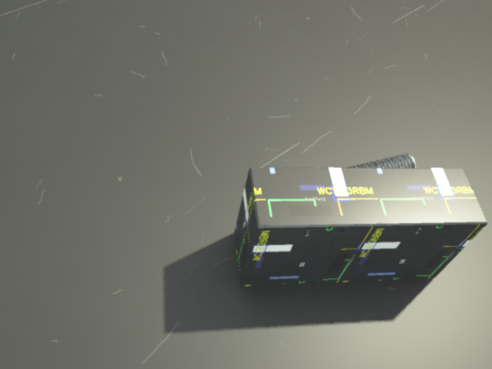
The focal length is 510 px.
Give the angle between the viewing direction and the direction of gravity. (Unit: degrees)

38°

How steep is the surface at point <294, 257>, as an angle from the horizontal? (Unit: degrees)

90°

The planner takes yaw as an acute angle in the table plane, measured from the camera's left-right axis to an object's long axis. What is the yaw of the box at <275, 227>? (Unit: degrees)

6°

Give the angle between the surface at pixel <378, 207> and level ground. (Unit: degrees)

0°

